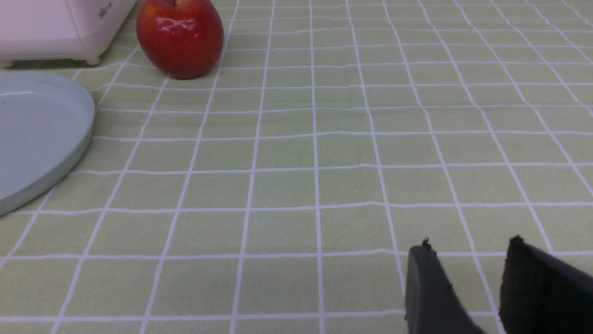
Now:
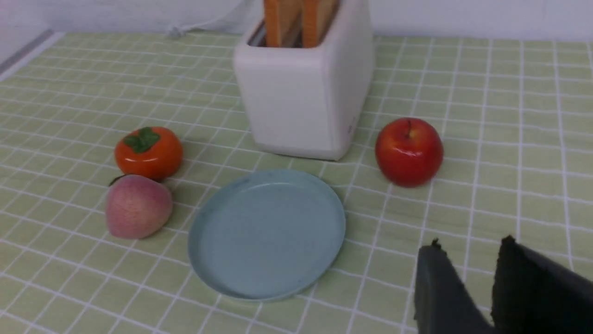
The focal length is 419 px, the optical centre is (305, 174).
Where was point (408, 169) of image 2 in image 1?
[177, 41]
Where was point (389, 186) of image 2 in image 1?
[165, 81]
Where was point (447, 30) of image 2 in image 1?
out of view
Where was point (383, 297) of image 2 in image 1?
[150, 187]
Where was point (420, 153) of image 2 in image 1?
[191, 20]
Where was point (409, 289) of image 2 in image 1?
[187, 173]
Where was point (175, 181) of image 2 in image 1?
out of view
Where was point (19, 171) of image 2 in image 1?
out of view
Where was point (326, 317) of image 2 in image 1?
[60, 227]
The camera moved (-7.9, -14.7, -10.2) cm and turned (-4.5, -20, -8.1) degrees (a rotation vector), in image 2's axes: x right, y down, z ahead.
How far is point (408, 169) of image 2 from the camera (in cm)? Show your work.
Same point in image 1: (177, 41)
Lens distortion: small
Corrected for the turn = (177, 41) rotated by (4.5, 20, 8.1) degrees = (347, 3)
Shift in y = 3 - 169 = -166 px
Pixels from centre = 3 - 174 = -171 px
Depth = (focal length · move down - pixels from centre · move ahead) / shift = (419 · (-14.7) - (-171) · (-10.2)) / (-166) = (-6159.3 - 1744.2) / (-166) = -7903.5 / (-166) = 47.6 cm
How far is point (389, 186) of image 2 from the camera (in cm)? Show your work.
Same point in image 1: (165, 81)
Lens distortion: small
Corrected for the turn = (165, 81) rotated by (4.5, 20, 8.1) degrees = (331, 43)
Shift in y = 43 - 186 = -143 px
Pixels from centre = 43 - 174 = -131 px
Depth = (focal length · move down - pixels from centre · move ahead) / shift = (419 · (-14.7) - (-131) · (-10.2)) / (-143) = (-6159.3 - 1336.2) / (-143) = -7495.5 / (-143) = 52.4 cm
